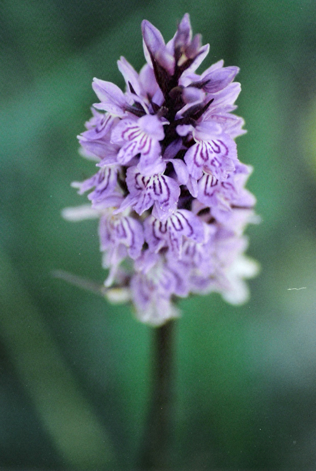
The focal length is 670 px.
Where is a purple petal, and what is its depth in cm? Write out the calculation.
Location: (173, 231)
Edge pixels: (145, 237), (202, 225)
Size in pixels = sqrt((202 - 145)^2 + (237 - 225)^2) = 58 px
Actual size: about 1.1 cm
Distance = focal length * actual size / size in pixels = 670 * 1.1 / 58 = 12.7 cm
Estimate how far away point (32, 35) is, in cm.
18.3
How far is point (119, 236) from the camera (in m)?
0.129
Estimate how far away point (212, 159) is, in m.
0.117
